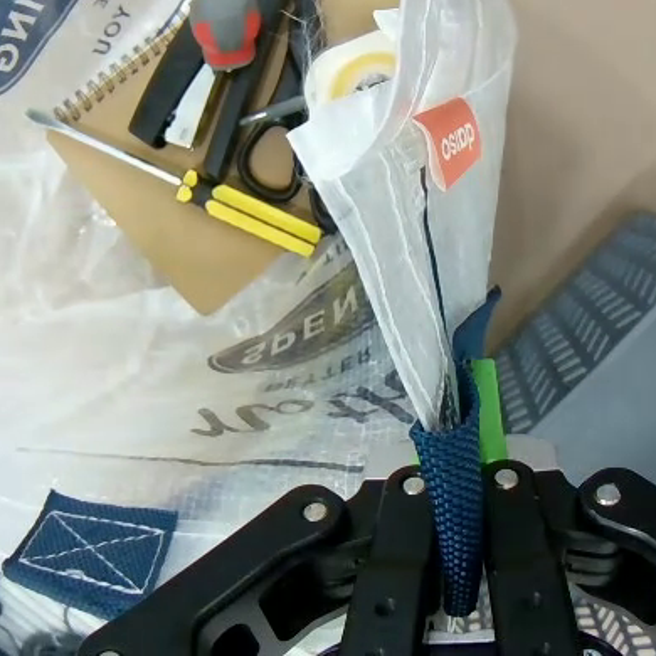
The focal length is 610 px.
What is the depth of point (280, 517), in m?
0.095
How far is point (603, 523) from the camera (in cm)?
9.0
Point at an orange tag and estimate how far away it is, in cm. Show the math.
Pixel: (449, 125)
Opposite edges: (440, 104), (462, 175)
Apparent span = sqrt((462 - 440)^2 + (175 - 104)^2) = 74 px
Physical span: about 1.4 cm
Distance from the camera = focal length * physical span / apparent span = 610 * 1.4 / 74 = 11.5 cm
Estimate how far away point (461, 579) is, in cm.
9.5
